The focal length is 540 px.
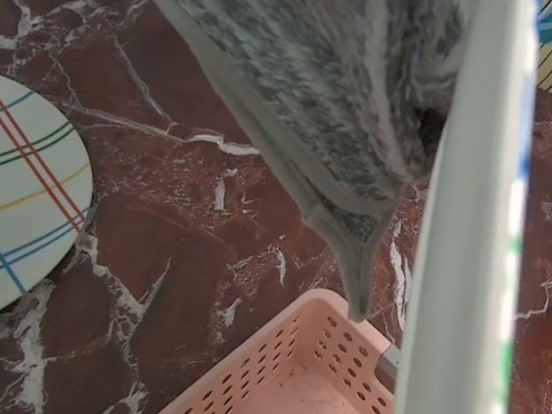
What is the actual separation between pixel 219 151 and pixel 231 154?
1.1 cm

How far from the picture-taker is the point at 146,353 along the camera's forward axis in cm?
42.0

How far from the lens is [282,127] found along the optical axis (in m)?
0.18

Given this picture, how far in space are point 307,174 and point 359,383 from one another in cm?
24.1

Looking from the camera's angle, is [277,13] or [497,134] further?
[277,13]

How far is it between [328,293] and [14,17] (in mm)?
437

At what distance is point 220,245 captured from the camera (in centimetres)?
48.4

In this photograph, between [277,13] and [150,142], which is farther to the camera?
[150,142]

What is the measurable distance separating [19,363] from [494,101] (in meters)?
0.42

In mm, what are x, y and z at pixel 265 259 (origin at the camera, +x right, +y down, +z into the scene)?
(-6, 45, 481)

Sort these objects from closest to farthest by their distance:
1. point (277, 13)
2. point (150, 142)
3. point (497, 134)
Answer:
point (497, 134), point (277, 13), point (150, 142)

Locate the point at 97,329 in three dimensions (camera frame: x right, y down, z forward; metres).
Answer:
(-0.129, 0.088, 0.428)

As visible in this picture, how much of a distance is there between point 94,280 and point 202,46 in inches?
12.19

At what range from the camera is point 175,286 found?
456mm

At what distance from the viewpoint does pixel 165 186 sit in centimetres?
51.4

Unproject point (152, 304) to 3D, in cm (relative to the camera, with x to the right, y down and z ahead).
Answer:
(-9.3, 7.4, 44.4)

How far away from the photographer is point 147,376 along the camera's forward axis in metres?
0.41

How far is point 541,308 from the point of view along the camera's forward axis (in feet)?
1.57

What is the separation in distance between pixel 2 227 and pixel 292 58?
1.207ft

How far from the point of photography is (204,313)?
1.458 feet

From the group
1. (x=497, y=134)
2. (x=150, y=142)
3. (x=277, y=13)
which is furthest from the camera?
(x=150, y=142)

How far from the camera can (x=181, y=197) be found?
1.673 ft
